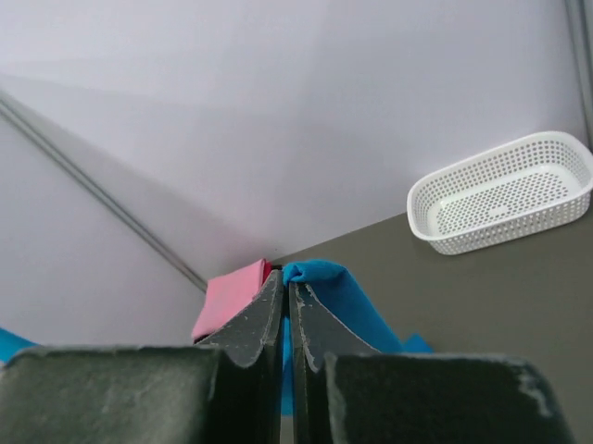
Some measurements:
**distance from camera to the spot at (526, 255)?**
70.9 centimeters

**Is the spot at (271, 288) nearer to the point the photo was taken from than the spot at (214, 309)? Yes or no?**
yes

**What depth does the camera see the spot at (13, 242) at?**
86.1 centimeters

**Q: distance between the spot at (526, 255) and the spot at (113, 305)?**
103.3 centimeters

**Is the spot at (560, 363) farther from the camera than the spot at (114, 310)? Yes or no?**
no

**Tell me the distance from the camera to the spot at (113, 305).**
101.9 centimeters

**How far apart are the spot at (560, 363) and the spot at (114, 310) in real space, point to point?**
103.0 centimeters

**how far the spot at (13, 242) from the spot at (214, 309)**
53.1 centimeters

